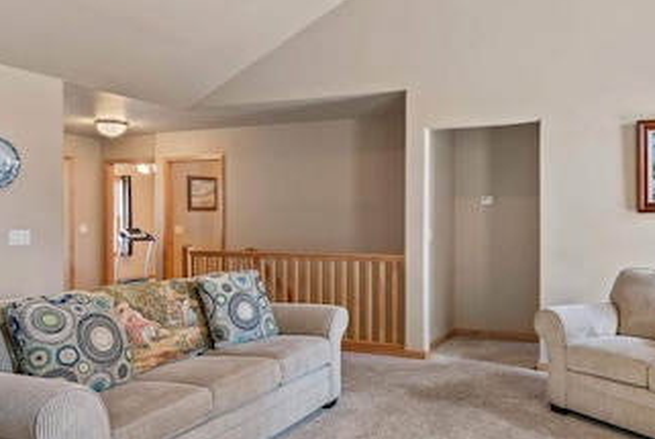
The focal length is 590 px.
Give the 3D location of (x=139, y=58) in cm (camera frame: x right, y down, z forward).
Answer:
(-151, -133, 512)

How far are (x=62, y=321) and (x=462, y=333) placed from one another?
4.11 meters

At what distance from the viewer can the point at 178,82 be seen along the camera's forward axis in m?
5.72

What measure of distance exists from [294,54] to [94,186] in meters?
4.04

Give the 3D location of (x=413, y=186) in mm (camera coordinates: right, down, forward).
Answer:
(747, -278, 4951)

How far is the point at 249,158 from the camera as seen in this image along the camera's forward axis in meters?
7.17

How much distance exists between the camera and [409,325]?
196 inches

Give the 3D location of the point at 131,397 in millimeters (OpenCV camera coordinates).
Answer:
(-787, 730, 2542)

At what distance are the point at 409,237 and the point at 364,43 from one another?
175 centimetres

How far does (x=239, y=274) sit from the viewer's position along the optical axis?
3845 mm

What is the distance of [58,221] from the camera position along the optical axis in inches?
202

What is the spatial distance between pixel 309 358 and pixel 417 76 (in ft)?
8.76

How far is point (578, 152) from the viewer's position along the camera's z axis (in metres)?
4.24

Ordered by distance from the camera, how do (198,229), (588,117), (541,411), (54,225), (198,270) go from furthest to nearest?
(198,229), (198,270), (54,225), (588,117), (541,411)

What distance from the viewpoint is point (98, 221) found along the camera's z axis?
8.34m

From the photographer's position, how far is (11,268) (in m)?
4.83

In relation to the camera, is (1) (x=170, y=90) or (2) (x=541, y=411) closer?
(2) (x=541, y=411)

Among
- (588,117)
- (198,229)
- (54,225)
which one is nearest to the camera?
(588,117)

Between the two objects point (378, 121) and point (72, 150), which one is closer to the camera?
point (378, 121)

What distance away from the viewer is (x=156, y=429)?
239cm

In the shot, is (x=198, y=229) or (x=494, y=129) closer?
(x=494, y=129)

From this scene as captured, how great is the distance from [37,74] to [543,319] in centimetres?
424

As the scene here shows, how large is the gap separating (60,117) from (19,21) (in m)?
1.03
